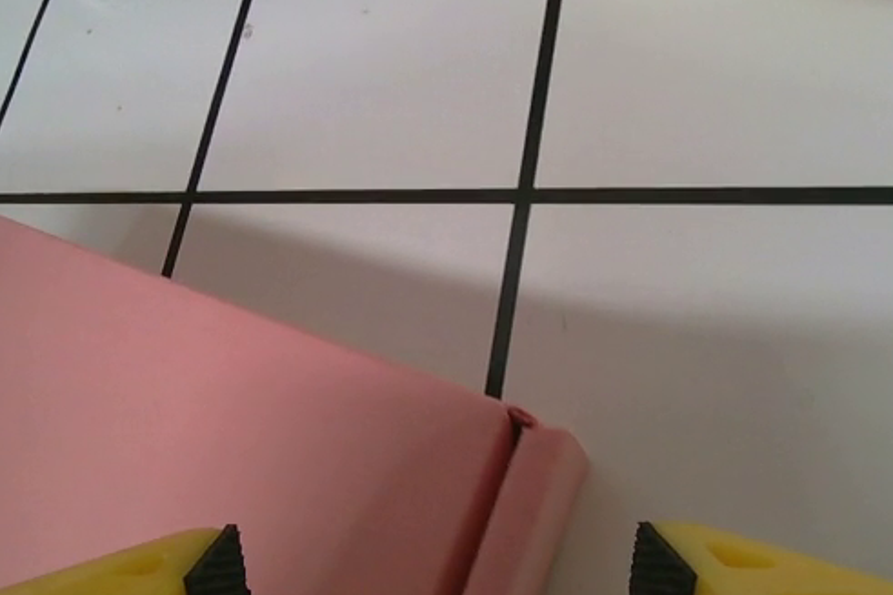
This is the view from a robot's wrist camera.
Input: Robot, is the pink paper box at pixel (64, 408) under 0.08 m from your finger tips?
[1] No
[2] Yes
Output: [1] No
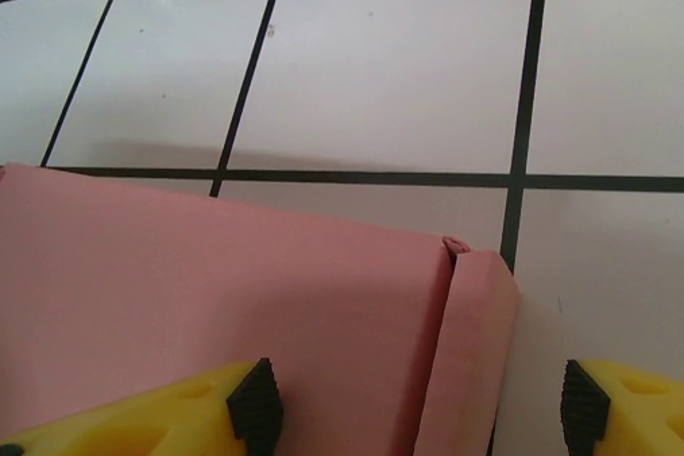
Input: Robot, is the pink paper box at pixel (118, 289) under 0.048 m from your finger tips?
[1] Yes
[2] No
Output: [2] No
